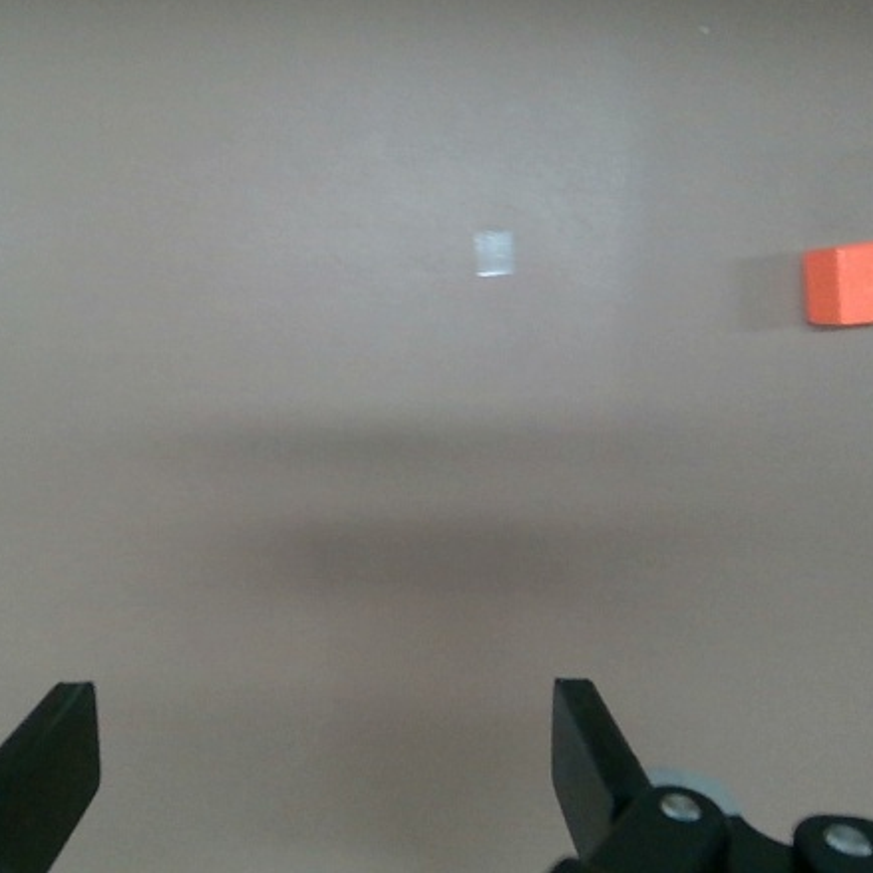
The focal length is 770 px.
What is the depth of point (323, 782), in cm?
60.3
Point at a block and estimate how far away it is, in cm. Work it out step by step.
Position in the image: (858, 285)
Opposite edges: (859, 243), (868, 322)
Span in pixels = √((868 - 859)² + (322 - 243)²) = 80 px
Actual span ≈ 5.0 cm
Depth = focal length · actual span / span in pixels = 770 · 5.0 / 80 = 48.1 cm
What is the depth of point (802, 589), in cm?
54.8
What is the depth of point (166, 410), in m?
0.575
